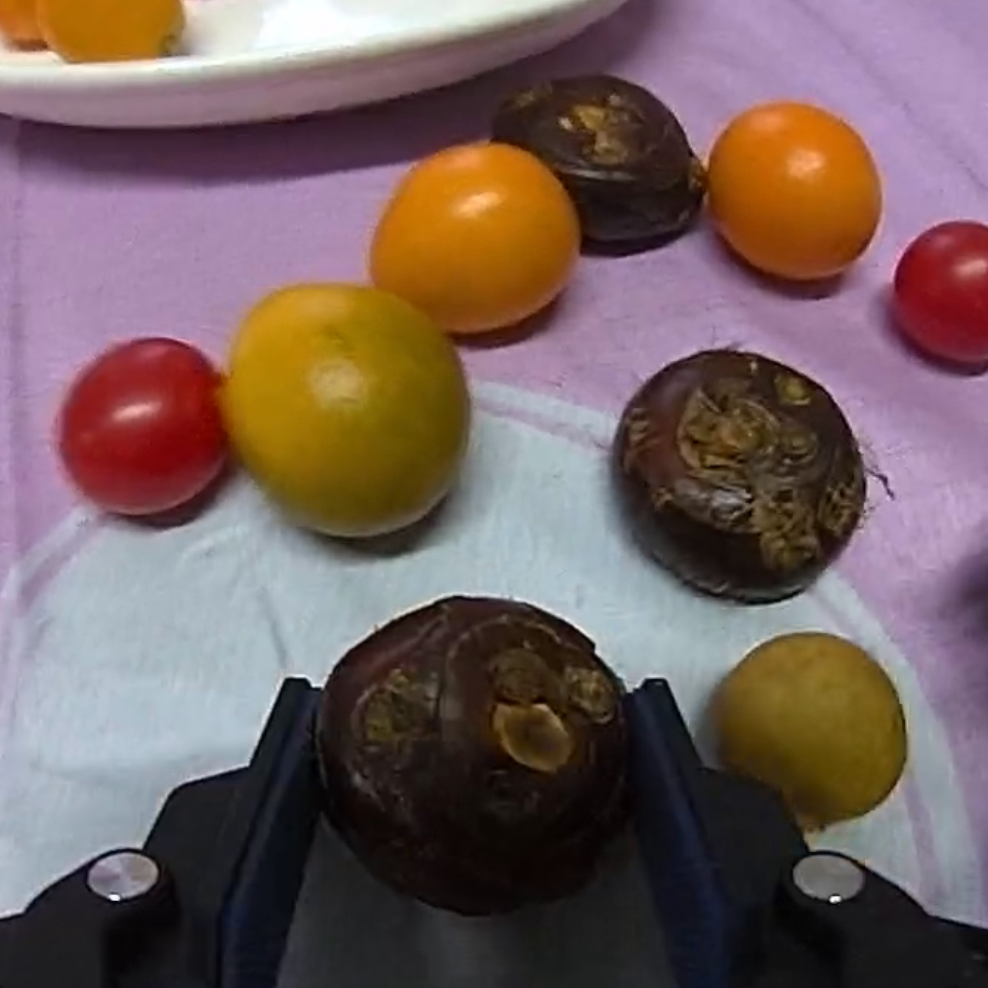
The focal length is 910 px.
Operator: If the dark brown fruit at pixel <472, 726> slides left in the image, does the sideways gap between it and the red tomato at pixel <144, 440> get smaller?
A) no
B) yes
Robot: B
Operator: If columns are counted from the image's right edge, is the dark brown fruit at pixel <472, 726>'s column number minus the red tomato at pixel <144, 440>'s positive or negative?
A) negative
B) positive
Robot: A
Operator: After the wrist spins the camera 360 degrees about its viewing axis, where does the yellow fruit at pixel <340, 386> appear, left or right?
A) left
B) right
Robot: A
